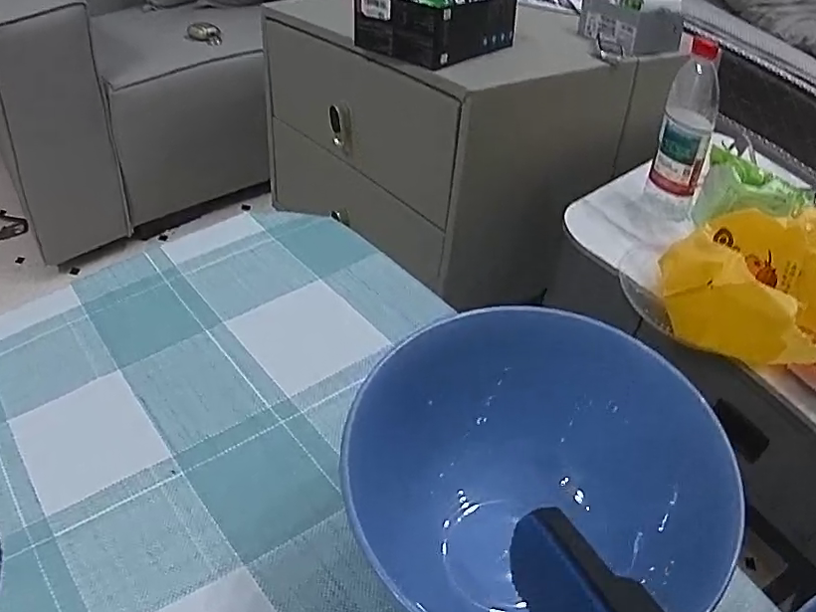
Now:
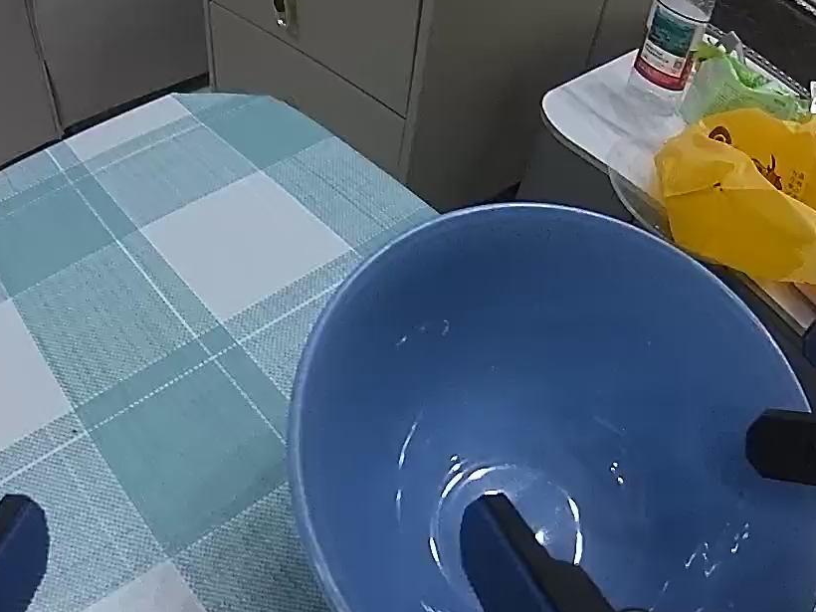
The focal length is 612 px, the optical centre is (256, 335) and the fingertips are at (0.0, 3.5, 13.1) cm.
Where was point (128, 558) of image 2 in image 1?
[213, 565]
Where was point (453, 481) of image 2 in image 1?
[459, 511]
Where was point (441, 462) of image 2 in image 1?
[450, 496]
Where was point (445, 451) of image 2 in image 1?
[453, 489]
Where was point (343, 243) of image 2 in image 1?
[385, 339]
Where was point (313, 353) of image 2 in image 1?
[360, 408]
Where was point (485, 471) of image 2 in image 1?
[484, 506]
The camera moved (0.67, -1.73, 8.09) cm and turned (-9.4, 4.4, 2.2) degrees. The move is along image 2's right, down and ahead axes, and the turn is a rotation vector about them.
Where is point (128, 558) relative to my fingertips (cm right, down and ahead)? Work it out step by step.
Match in image 1: (213, 565)
Lens distortion: small
Without the rotation = (213, 565) rotated by (9.4, -4.4, -2.2) degrees = (175, 460)
Shift in y = 460 − 558 = -98 px
Pixels from centre = 460 − 335 = 125 px
Depth = (focal length × move down − pixels from centre × move ahead) / shift = (612 × (-1.73) − 125 × 8.09) / (-98) = (-1058.76 − 1011.25) / (-98) = -2070.01 / (-98) = 21.1 cm
Right of the camera ≈ -4.7 cm
Down from the camera ≈ 8.2 cm
From the fingertips = (right, down, depth) − fingertips = (-4.7, 8.2, 21.1) − (0.0, 3.5, 13.1) = (-4.7, 4.7, 8.0) cm
Is that point where the fingertips would close? no
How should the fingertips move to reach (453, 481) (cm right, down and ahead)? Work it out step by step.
Match in image 1: (459, 511)
Lens distortion: too large to triangulate
Estimated depth ≈ 19.9 cm
Right of the camera ≈ 6.8 cm
Down from the camera ≈ 5.0 cm
From the fingertips = (right, down, depth) − fingertips = (6.8, 5.0, 19.9) − (0.0, 3.5, 13.1) = (6.8, 1.5, 6.8) cm
Is that point where the fingertips would close? no
